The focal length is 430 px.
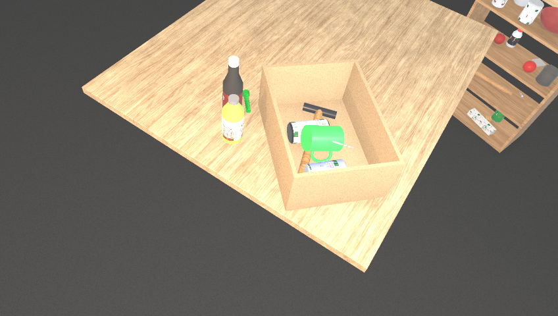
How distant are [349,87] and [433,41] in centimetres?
56.0

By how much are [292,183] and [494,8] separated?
186.6cm

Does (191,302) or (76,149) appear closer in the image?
(191,302)

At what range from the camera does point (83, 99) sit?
2.56 m

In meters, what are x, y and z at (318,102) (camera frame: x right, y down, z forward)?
(0.131, -0.187, 1.440)

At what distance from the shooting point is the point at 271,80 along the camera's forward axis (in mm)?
1315

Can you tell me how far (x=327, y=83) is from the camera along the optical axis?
1.38m

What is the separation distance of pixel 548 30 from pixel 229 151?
1889 mm

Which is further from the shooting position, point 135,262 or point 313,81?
point 135,262

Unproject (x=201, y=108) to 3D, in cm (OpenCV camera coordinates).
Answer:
(-24.9, -15.9, 137.1)

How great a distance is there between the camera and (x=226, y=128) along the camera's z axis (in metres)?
1.25

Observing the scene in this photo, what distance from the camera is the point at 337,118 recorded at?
140.6 cm

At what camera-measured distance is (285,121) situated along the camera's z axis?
1375 millimetres

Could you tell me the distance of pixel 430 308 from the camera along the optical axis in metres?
2.05

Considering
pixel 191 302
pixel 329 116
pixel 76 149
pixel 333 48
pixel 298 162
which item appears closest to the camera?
pixel 298 162

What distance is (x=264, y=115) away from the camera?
1329mm

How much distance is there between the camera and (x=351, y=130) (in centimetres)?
138.3

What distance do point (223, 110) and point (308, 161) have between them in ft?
0.95

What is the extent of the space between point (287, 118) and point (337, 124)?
164mm

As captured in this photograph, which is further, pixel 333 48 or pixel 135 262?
pixel 135 262

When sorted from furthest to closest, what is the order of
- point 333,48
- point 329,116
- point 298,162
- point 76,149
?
point 76,149 > point 333,48 > point 329,116 > point 298,162

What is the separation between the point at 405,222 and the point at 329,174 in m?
1.39

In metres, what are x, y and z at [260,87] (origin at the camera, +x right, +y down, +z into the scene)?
(-0.056, -0.217, 1.331)
